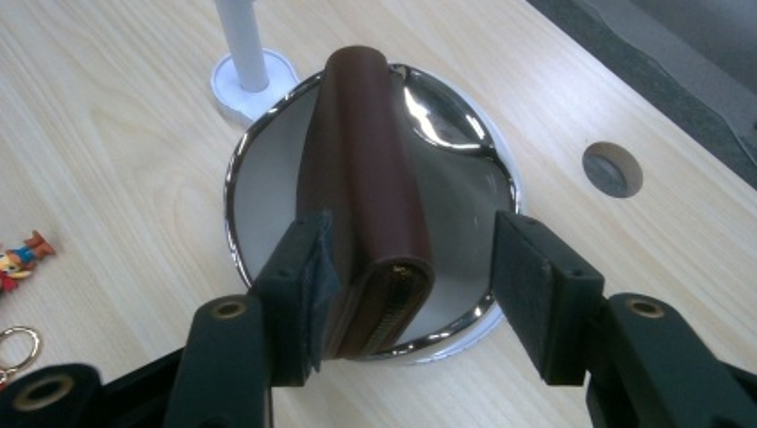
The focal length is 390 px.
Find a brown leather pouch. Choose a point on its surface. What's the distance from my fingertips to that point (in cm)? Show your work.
Where the fingertips would meet: at (408, 236), depth ≈ 11.2 cm
Brown leather pouch: at (356, 182), depth ≈ 9.9 cm
Ahead = object depth - fingertip depth = 9.9 - 11.2 = -1.3 cm
Right of the fingertips ≈ -1.4 cm
Down from the fingertips ≈ -1.4 cm
Total distance = sqrt(ahead^2 + right^2 + down^2) = sqrt((-1.3)^2 + (-1.4)^2 + (-1.4)^2) = 2.4 cm
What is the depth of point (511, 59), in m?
0.32
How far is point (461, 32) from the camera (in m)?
0.33
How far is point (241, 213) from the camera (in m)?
0.17
